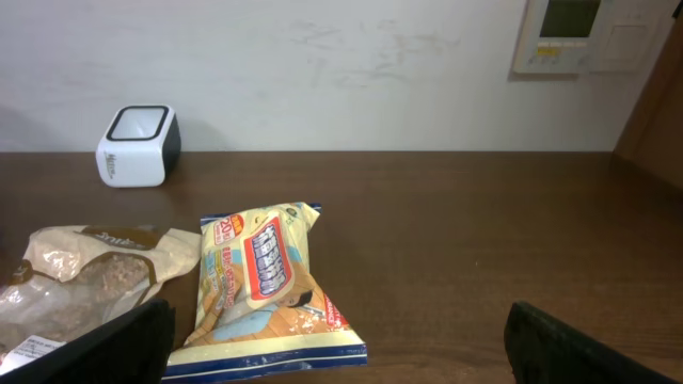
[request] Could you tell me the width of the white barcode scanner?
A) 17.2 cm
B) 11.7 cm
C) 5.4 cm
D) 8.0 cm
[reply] B) 11.7 cm
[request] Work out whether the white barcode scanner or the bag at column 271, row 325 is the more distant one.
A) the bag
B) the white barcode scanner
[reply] B) the white barcode scanner
